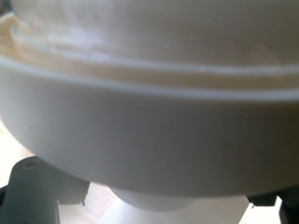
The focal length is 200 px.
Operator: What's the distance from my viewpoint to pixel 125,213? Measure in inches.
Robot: 7.7
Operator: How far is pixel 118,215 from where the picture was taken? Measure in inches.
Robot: 7.6
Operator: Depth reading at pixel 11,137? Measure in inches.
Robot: 11.6
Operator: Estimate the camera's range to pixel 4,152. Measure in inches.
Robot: 10.6
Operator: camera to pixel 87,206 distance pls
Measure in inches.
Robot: 8.2
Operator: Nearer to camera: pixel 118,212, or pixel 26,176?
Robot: pixel 26,176
